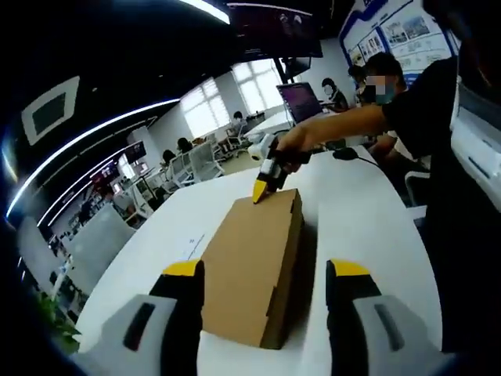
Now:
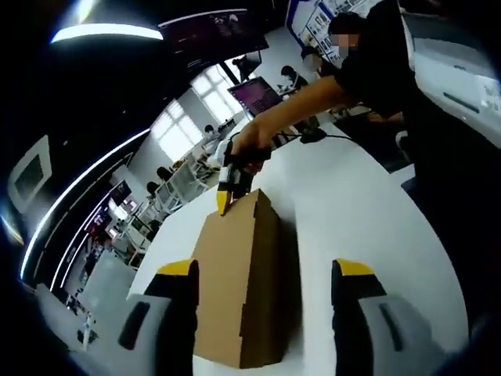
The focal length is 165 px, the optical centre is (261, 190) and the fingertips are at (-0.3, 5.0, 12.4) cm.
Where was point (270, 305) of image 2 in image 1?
[285, 296]
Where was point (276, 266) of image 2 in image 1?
[294, 263]
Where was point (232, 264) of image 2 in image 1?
[263, 251]
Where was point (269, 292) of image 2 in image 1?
[287, 284]
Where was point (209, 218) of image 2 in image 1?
[238, 203]
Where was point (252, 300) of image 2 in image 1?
[279, 286]
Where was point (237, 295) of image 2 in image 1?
[267, 279]
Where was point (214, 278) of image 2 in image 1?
[241, 261]
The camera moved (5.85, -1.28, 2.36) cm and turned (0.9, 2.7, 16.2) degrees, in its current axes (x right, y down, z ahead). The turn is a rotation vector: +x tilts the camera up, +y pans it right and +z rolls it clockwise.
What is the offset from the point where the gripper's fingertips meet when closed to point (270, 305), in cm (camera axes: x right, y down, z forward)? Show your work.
Match in image 1: (285, 296)
Lens distortion: too large to triangulate
Estimated depth: about 19.5 cm
Right of the camera: about 1.2 cm
Down from the camera: about 16.4 cm
Offset = (right, down, depth) - fingertips = (1.2, 16.4, 19.5) - (-0.3, 5.0, 12.4) = (1.5, 11.4, 7.1) cm
Would closing now pinch that exact spot? no
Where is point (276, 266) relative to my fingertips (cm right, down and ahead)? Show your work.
Match in image 1: (294, 263)
Lens distortion: too large to triangulate
Estimated depth: about 26.5 cm
Right of the camera: about 2.6 cm
Down from the camera: about 13.3 cm
Offset = (right, down, depth) - fingertips = (2.6, 13.3, 26.5) - (-0.3, 5.0, 12.4) = (2.9, 8.3, 14.1) cm
Would closing now pinch that exact spot? no
